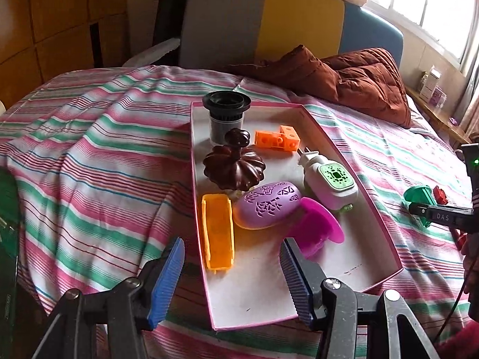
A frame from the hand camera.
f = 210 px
Would it be wrong to say the white-green plug at (330,178) is in the right half of the picture?
Answer:
no
Scanning the image like a line of English text, which would you come to first, the black cup at (226,111) or the white-green plug at (330,178)?
Answer:
the black cup
